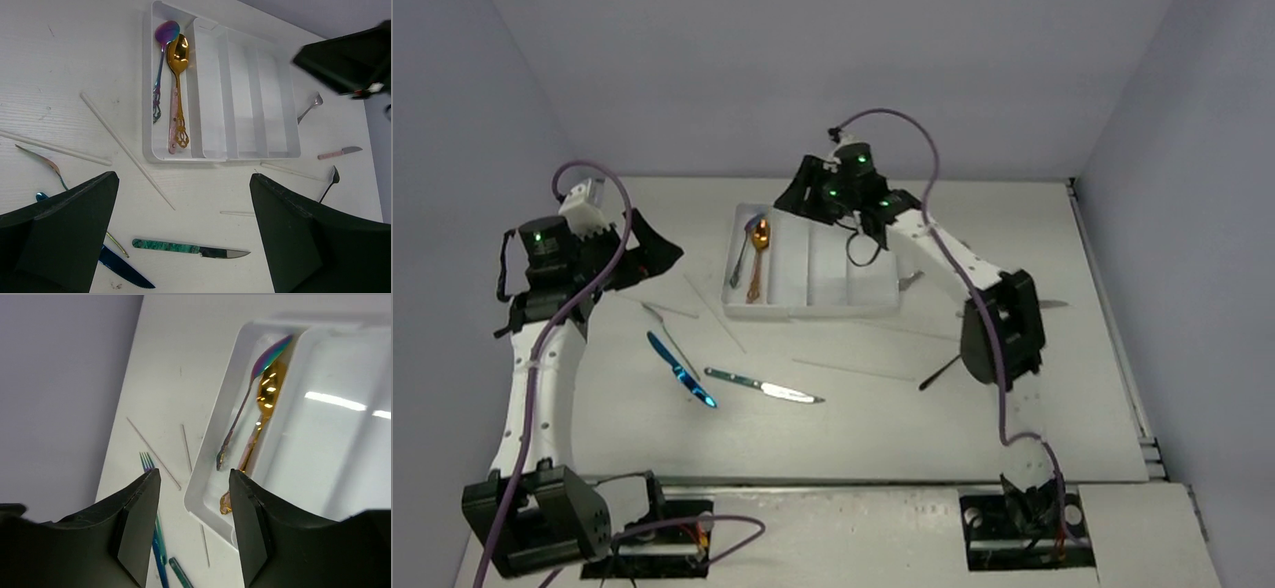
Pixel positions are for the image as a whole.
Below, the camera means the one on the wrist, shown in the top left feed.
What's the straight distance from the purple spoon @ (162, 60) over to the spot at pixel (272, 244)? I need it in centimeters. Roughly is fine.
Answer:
37 cm.
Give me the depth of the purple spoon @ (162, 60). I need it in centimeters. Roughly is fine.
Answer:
41 cm.
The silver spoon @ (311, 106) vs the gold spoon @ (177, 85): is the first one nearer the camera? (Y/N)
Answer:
N.
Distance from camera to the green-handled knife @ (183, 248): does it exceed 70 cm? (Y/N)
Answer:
N.
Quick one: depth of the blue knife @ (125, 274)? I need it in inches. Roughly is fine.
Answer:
13 in.
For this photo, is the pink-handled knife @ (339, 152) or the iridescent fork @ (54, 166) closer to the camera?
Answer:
The iridescent fork.
